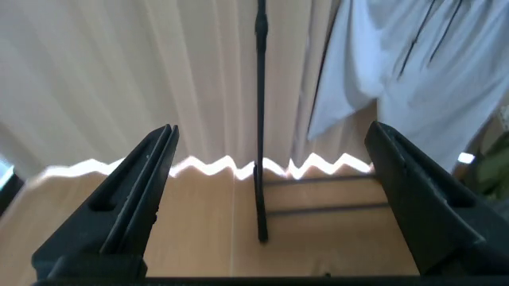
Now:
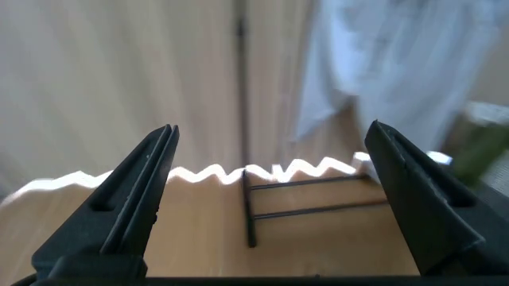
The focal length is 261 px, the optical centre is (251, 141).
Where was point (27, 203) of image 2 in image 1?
[48, 189]
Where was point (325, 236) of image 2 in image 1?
[337, 235]
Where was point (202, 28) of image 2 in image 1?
[220, 23]
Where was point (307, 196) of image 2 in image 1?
[320, 193]
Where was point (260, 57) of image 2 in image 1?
[279, 53]
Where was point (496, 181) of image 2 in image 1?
out of view
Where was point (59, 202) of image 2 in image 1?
[77, 189]
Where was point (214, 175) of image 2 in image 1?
[228, 168]
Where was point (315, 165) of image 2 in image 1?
[331, 162]
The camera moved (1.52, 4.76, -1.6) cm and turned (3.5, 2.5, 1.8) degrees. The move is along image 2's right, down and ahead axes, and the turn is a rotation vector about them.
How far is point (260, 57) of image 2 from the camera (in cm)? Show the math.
Match in image 1: (279, 53)
Lens distortion: small
Without the rotation = (279, 53) rotated by (-3.5, -2.5, -1.8) degrees = (265, 70)
Parallax in y = 70 − 57 = 13 px
Pixels from centre = 70 − 141 = -71 px
Depth = (focal length × move down − pixels from centre × move ahead) / parallax = (261 × 4.76 − (-71) × (-1.6)) / 13 = (1242.36 − 113.6) / 13 = 1128.76 / 13 = 86.8 cm
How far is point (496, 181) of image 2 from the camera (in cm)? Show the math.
Match in image 1: out of view, so can't triangulate
Depth by eye ≈ 80.6 cm
